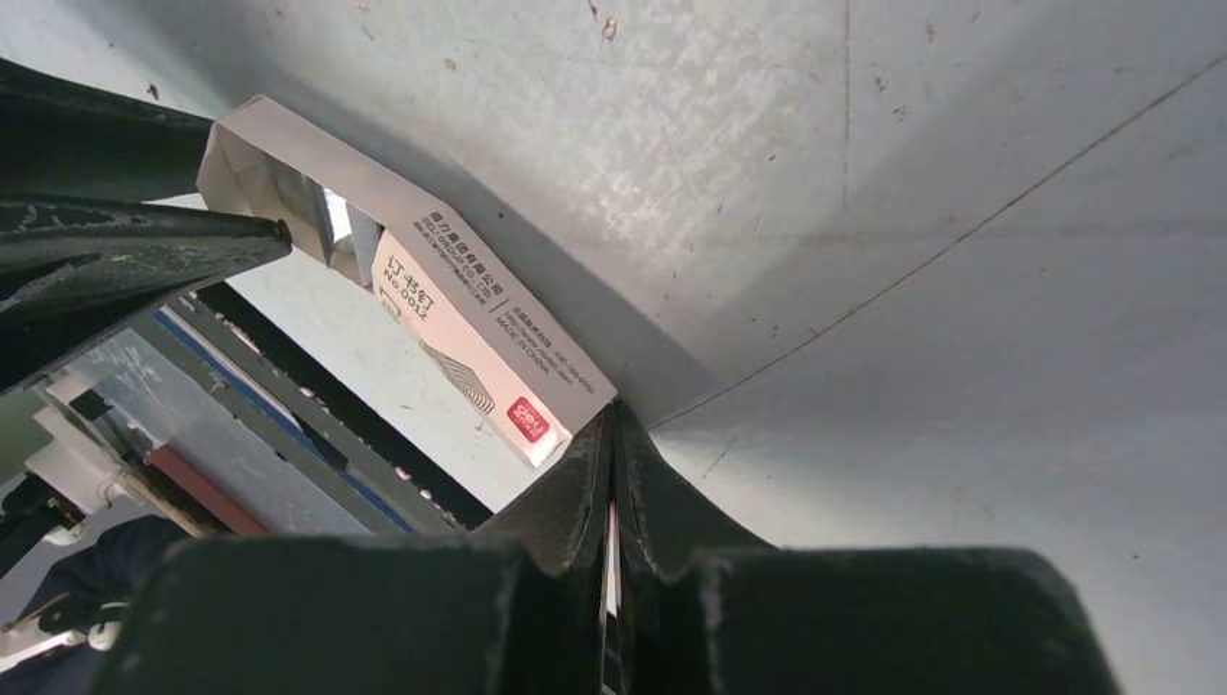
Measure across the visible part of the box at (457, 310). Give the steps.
Real size ≈ 10.3 cm
Edges: (218, 118), (591, 417)
Size in the image = √((591 - 218)² + (417 - 118)²) = 478 px
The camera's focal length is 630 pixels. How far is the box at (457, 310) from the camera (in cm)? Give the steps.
Depth = focal length · real size / size in the image = 630 · 10.3 / 478 = 13.6 cm
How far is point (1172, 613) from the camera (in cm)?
10.2
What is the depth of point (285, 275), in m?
0.202
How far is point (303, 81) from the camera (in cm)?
13.0
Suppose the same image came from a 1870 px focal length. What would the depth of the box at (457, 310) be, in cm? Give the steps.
Depth = focal length · real size / size in the image = 1870 · 10.3 / 478 = 40.3 cm
